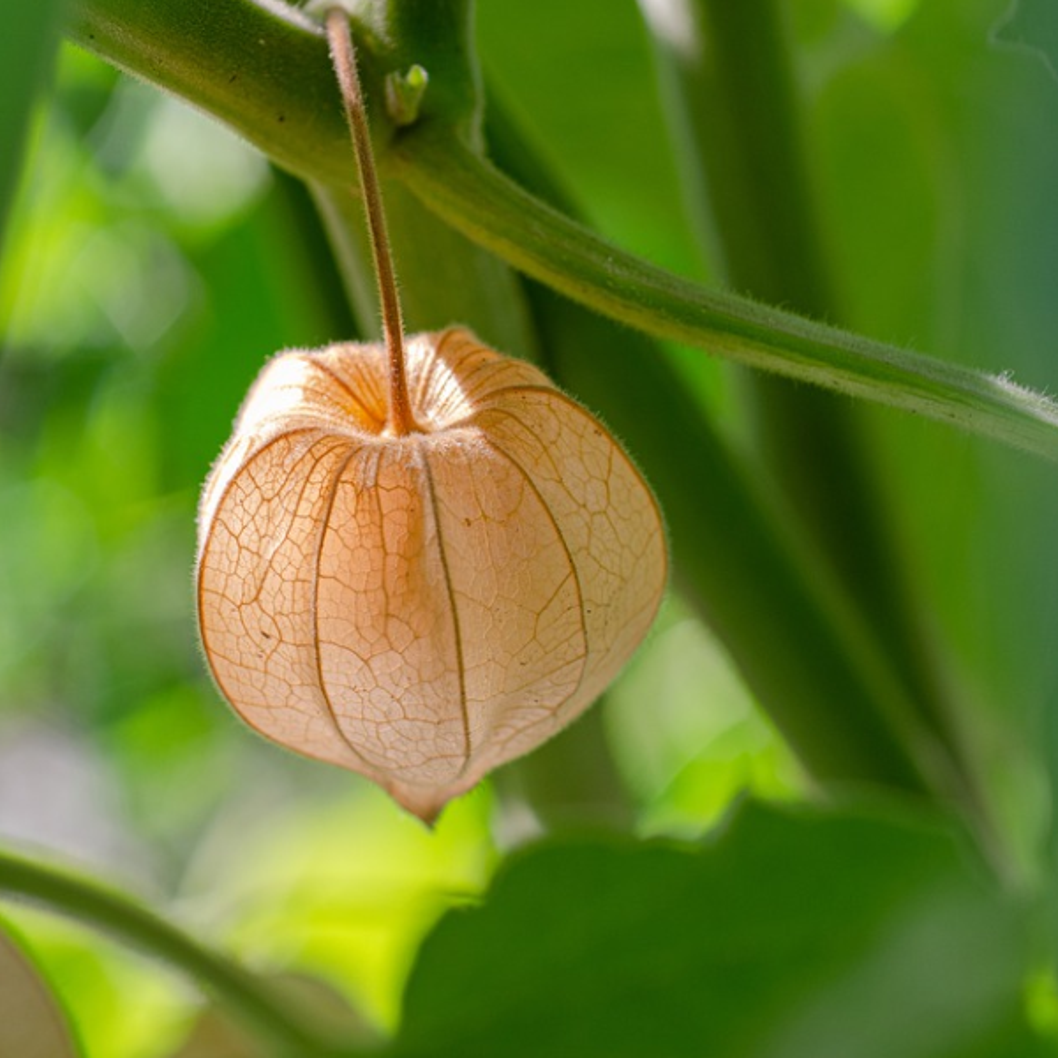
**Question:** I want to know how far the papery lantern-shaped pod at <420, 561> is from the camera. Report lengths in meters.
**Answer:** About 0.196 m from the camera.

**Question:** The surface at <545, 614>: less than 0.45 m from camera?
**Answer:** Yep.

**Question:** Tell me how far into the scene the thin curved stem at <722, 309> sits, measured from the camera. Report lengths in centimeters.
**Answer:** 18.2 cm from the camera.

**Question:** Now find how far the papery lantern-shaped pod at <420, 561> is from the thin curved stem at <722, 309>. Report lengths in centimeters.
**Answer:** It's about 3.1 cm.

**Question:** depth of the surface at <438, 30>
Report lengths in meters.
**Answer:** 0.192 m or so.

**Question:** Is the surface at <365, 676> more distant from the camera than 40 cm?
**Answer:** Nope.

